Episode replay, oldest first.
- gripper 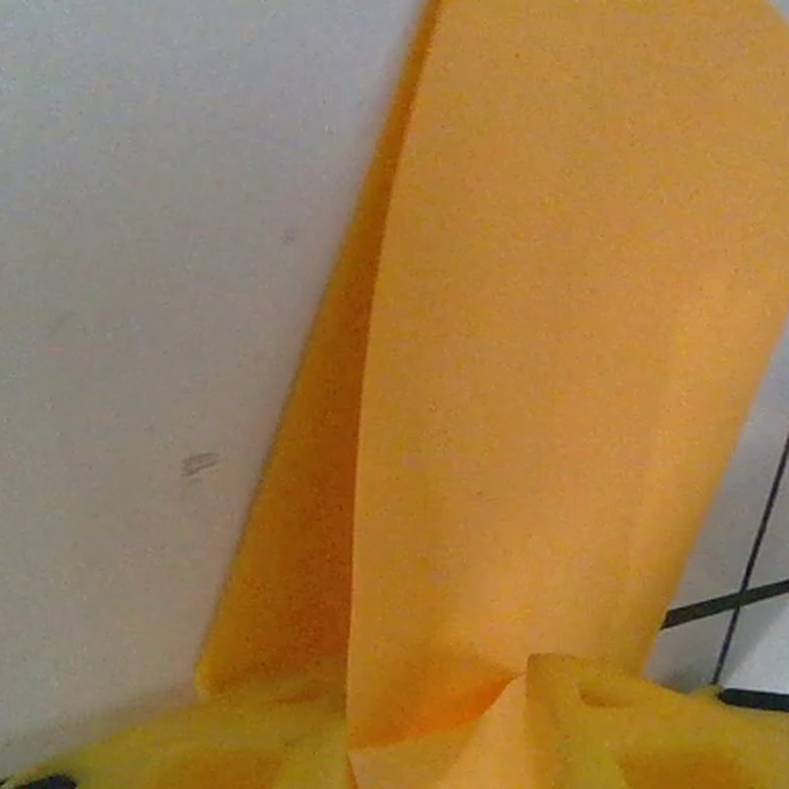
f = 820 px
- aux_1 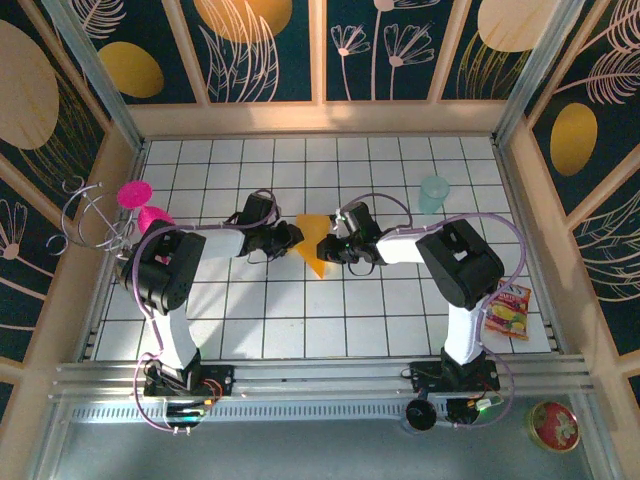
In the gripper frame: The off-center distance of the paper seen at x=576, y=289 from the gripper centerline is 0.017 m to the right.
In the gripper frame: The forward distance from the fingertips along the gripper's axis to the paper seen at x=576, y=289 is 0.034 m.
